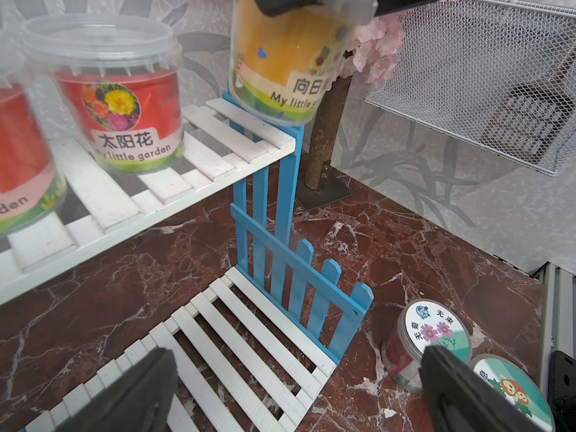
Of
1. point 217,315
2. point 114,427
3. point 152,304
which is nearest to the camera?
point 114,427

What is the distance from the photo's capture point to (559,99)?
14.28 inches

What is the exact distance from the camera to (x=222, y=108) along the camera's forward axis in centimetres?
24.4

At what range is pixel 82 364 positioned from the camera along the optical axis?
1.098 ft

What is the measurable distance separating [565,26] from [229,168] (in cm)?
50.5

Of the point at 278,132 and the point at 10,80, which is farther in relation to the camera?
the point at 278,132

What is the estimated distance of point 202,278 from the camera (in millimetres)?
435

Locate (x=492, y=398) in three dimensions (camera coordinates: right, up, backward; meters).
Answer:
(0.053, -0.044, -0.064)

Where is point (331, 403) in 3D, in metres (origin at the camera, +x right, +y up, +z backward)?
(0.056, -0.222, -0.323)

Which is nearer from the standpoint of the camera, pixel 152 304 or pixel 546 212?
pixel 152 304

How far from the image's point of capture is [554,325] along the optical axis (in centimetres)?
42.4

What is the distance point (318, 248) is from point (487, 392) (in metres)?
0.44

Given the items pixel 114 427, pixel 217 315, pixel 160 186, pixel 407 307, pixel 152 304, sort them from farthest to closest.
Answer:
pixel 152 304 > pixel 217 315 > pixel 407 307 > pixel 160 186 > pixel 114 427

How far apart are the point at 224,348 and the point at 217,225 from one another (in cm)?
23.0

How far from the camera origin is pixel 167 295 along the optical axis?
408mm

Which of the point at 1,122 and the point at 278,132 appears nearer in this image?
the point at 1,122

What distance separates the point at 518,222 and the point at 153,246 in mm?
739

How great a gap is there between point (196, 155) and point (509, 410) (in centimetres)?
18.9

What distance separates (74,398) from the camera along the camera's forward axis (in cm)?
29.5

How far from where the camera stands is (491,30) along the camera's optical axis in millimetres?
407

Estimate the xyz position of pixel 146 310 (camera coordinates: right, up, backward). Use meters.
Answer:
(-0.208, -0.131, -0.389)

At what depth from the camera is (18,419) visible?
0.29 metres

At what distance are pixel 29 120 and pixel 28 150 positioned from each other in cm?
1.2
